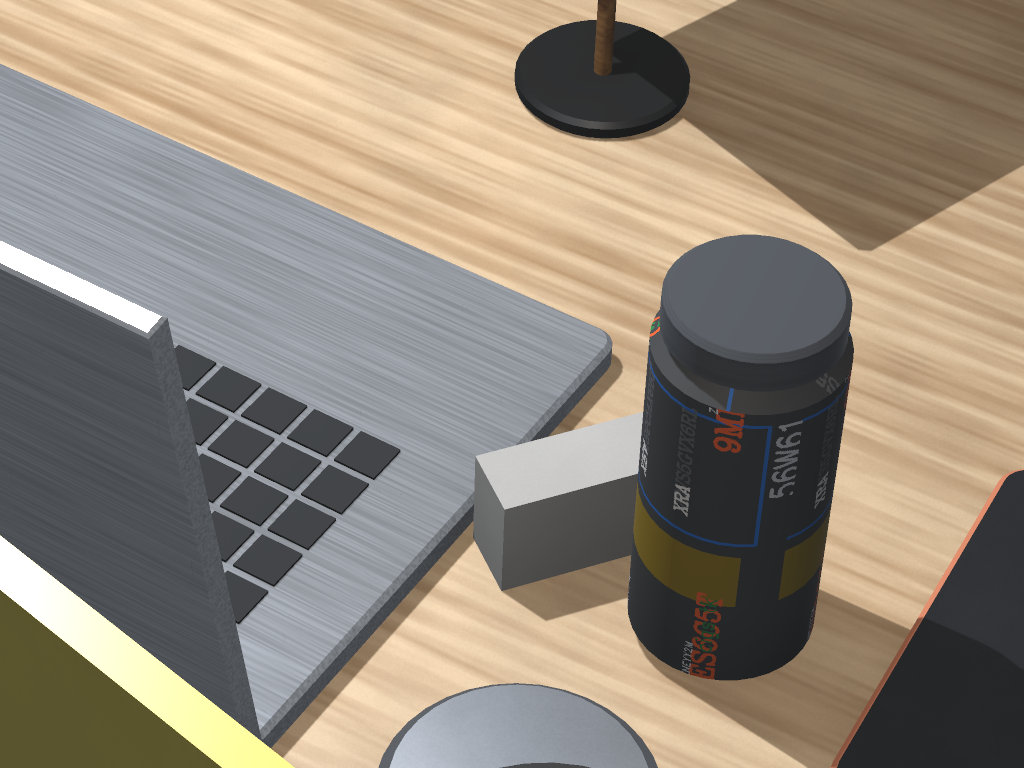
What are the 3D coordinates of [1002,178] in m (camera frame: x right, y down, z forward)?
(0.186, -0.078, 1.120)

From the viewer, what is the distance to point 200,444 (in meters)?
0.988

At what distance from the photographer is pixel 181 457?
0.781m

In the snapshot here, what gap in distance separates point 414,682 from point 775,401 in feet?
0.532

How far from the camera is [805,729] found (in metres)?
0.923

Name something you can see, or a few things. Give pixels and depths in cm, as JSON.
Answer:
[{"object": "block", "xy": [558, 502], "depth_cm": 94.2}]

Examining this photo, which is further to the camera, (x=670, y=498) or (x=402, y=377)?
(x=402, y=377)

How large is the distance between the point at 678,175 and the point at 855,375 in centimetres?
12.2

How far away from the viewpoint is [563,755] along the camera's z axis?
0.868 meters

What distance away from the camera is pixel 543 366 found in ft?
3.349

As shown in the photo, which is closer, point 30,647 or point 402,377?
point 30,647

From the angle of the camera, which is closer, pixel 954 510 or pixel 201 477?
pixel 201 477

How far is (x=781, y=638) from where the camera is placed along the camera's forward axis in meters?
0.923

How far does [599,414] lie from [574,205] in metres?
0.111

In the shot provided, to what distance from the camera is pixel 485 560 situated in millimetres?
970

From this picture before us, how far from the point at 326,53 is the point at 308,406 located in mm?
211

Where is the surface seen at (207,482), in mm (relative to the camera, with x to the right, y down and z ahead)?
(-100, 32, 975)

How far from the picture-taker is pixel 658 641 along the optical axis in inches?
36.59
